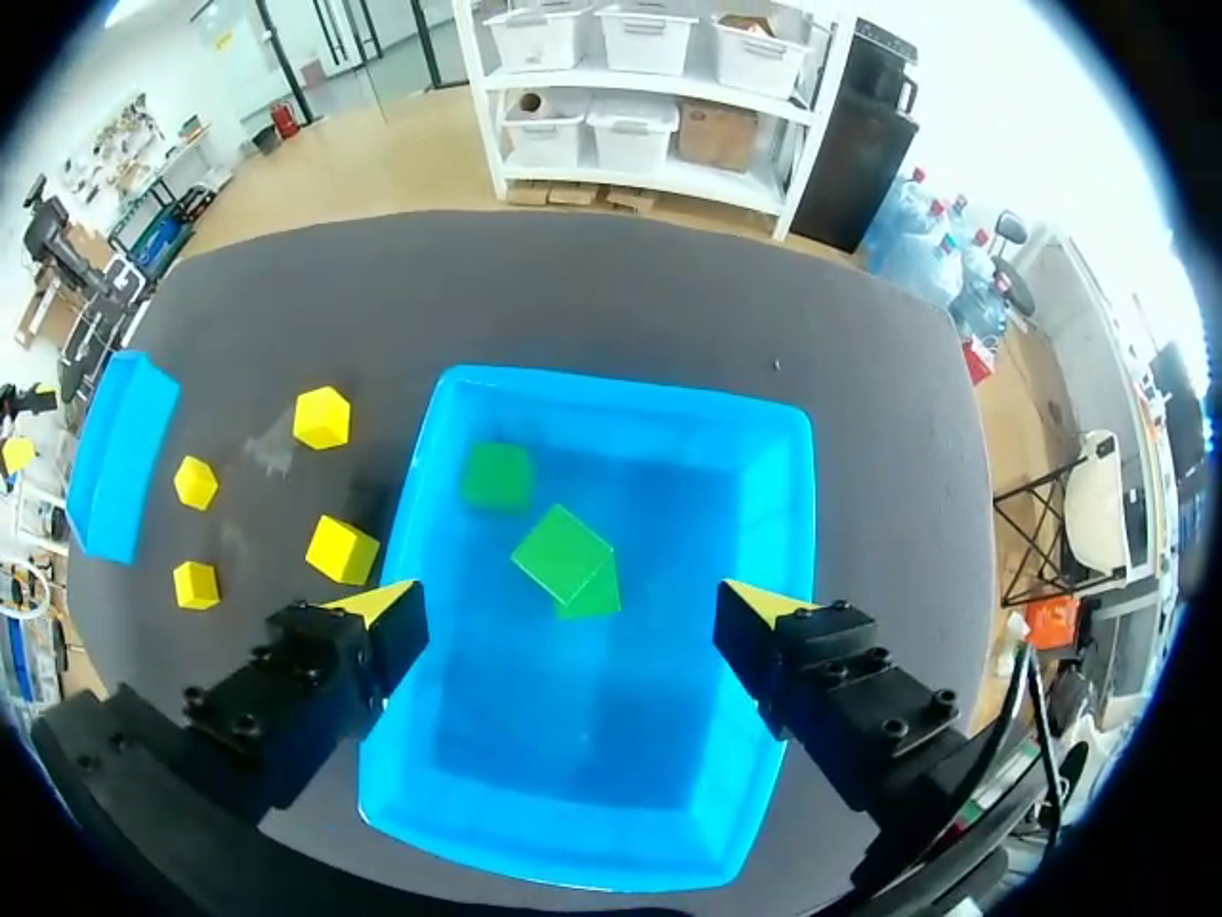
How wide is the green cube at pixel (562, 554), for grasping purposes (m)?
Roughly 0.027 m
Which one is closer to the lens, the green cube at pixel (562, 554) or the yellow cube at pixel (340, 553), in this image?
The green cube
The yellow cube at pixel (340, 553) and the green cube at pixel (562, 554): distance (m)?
Roughly 0.134 m
